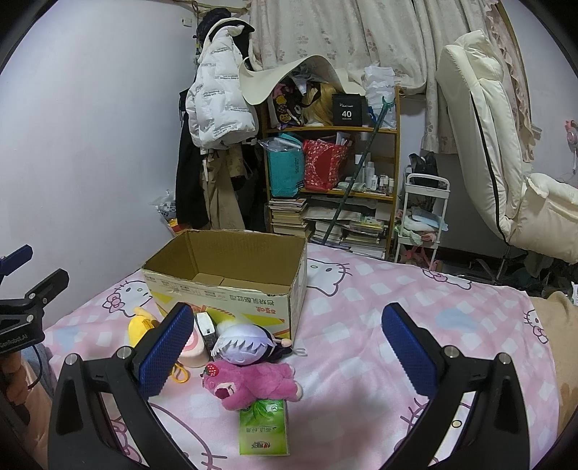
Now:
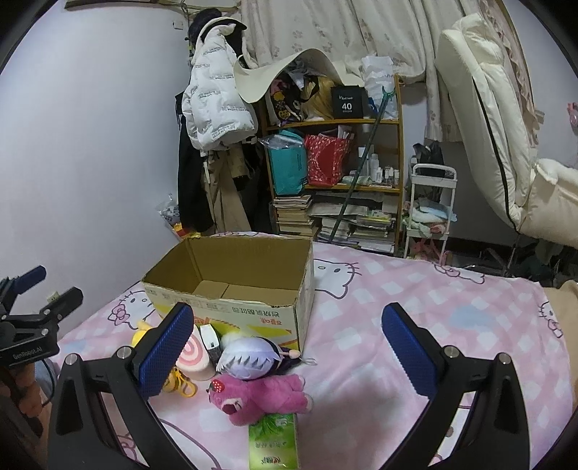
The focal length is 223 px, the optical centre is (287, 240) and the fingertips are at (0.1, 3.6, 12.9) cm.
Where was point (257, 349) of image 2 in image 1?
[252, 334]
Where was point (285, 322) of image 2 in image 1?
[279, 311]
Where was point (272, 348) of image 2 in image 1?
[266, 335]
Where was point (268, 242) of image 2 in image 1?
[265, 238]
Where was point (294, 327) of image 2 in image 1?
[287, 316]
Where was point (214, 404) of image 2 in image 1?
[207, 388]
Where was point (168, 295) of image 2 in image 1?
[167, 282]
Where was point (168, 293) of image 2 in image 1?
[167, 279]
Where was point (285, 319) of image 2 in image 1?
[280, 308]
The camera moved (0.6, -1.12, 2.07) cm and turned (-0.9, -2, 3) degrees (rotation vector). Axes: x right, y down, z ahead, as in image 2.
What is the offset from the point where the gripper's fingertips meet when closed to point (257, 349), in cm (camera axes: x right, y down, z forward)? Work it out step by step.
Same point in image 1: (252, 334)
Lens distortion: too large to triangulate
Estimated depth ≈ 21.4 cm
Right of the camera ≈ -3.2 cm
Down from the camera ≈ 11.5 cm
Offset = (right, down, depth) - fingertips = (-3.2, 11.5, 21.4) - (0.1, 3.6, 12.9) = (-3.3, 7.9, 8.5) cm
Is that point where the fingertips would close? no
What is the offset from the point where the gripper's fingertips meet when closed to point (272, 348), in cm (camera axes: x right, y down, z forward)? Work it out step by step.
Same point in image 1: (266, 335)
Lens distortion: too large to triangulate
Estimated depth ≈ 22.2 cm
Right of the camera ≈ -1.6 cm
Down from the camera ≈ 11.7 cm
Offset = (right, down, depth) - fingertips = (-1.6, 11.7, 22.2) - (0.1, 3.6, 12.9) = (-1.7, 8.1, 9.3) cm
Is that point where the fingertips would close? no
